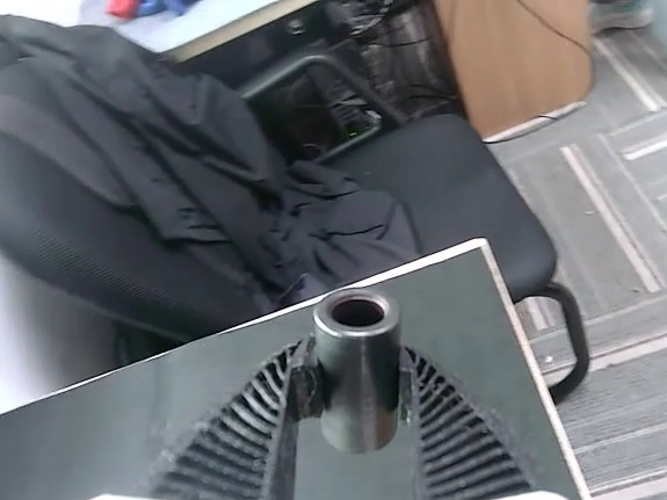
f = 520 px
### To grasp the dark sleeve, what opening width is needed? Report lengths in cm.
approx. 1.9 centimeters

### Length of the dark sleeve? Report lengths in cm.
approx. 4.3 centimeters

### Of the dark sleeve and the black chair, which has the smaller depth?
the dark sleeve

